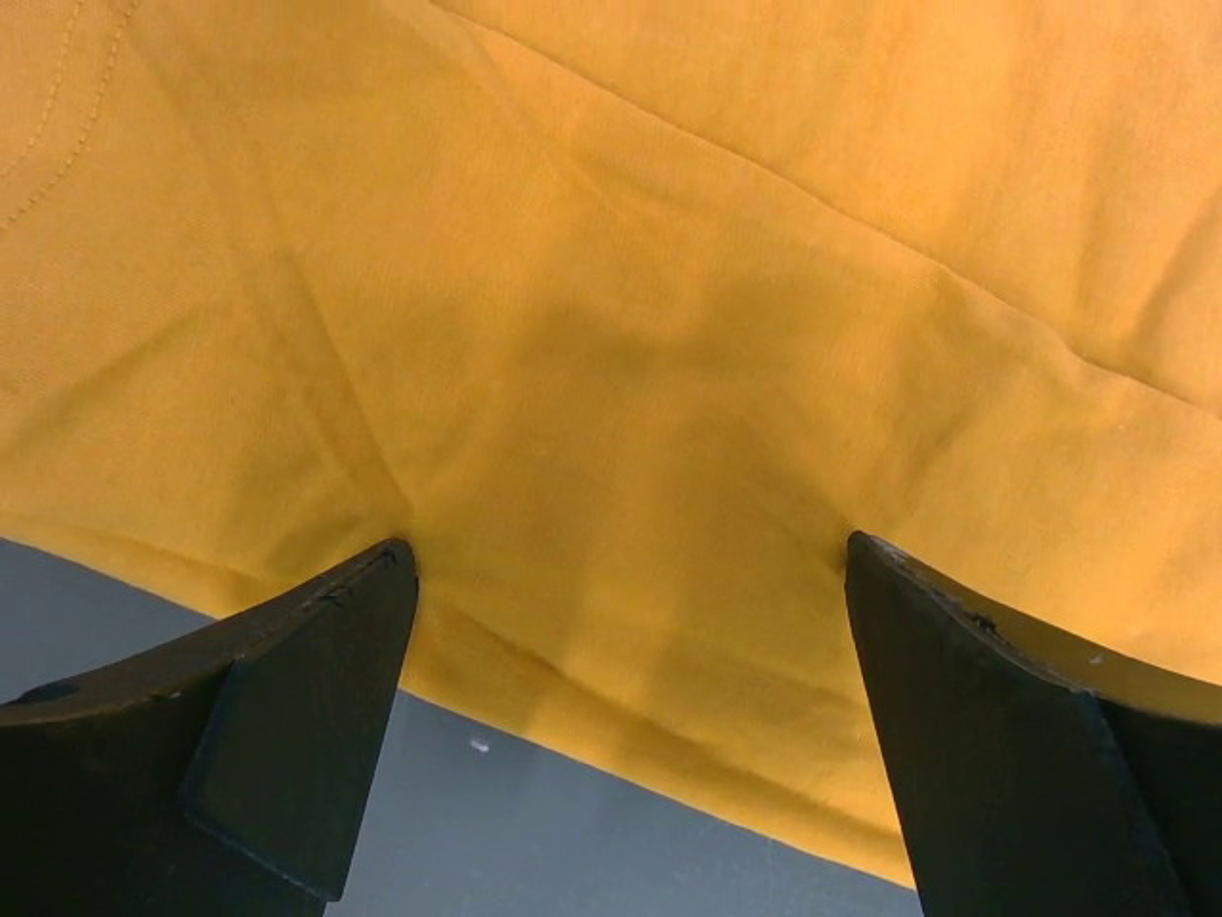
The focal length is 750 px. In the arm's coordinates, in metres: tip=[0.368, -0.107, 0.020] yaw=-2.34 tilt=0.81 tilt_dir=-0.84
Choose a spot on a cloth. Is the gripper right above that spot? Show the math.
Cloth: pixel (613, 300)
Where the gripper would land: (624, 552)
Gap right in the image ≈ -0.002 m
Gap up in the image ≈ 0.051 m
Image right, in the arm's axes = (cos(yaw), sin(yaw)) = (cos(-2.34), sin(-2.34)) = (-0.696, -0.718)
Image up, in the arm's axes = (-sin(yaw), cos(yaw)) = (0.718, -0.696)
Move = gap right × image right + gap up × image up = -0.002 × (-0.696, -0.718) + 0.051 × (0.718, -0.696) = (0.038, -0.034) m
Goal = tip + move = (0.368, -0.107) + (0.038, -0.034) = (0.406, -0.141) m
Distance to move = √(0.038² + (-0.034)²) = 0.051 m
Lined up (within 0.02 m)? 0.051 ≥ 0.02, so no
